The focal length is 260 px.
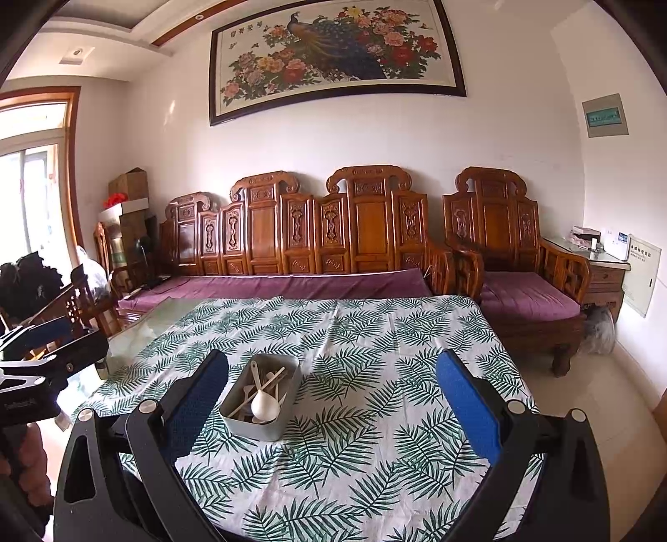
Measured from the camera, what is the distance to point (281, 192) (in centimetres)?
159.5

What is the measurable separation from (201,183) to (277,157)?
665mm

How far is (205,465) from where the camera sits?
33.3cm

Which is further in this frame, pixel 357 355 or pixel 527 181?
pixel 527 181

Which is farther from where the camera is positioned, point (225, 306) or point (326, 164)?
point (326, 164)

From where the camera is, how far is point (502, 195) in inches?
51.31

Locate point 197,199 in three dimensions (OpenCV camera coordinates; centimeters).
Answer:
(-103.7, -63.7, 172.1)

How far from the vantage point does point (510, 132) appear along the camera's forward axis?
1186mm

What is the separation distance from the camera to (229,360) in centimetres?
64.7

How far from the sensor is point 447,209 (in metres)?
1.413

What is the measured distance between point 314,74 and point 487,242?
5.125 ft

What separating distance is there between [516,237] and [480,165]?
51.5cm

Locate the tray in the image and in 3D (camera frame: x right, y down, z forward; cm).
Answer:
(261,430), at (-12.4, 26.0, 38.4)

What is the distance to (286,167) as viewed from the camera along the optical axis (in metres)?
1.576

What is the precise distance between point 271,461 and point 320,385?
220 millimetres

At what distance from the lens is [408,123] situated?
133.4cm

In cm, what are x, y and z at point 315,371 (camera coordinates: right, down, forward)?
(-4.0, 21.6, 59.2)

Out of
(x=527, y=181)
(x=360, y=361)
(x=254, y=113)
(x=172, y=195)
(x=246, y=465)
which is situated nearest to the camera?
(x=246, y=465)
